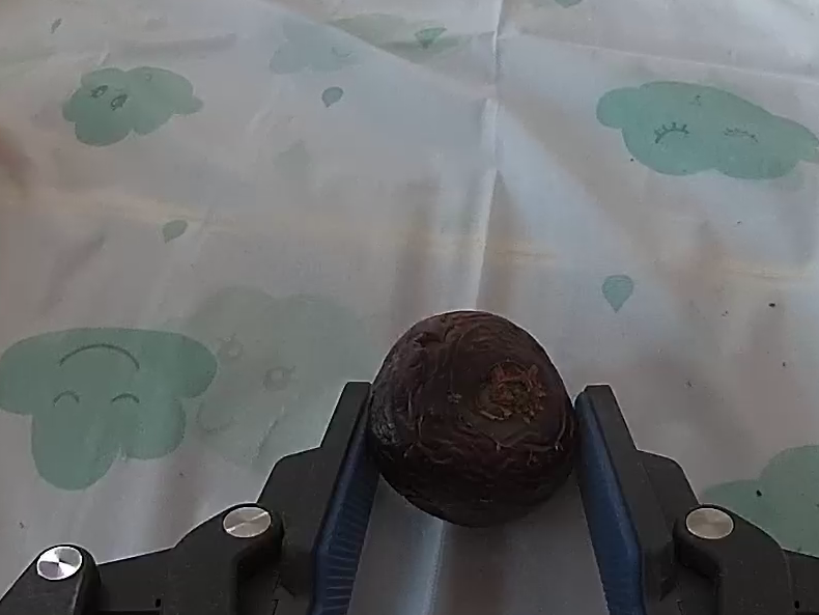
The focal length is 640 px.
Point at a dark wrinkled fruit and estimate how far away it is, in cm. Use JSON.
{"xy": [469, 406], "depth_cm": 10.4}
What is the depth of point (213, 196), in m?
0.173
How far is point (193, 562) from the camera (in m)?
0.066
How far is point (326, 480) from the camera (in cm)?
8.8
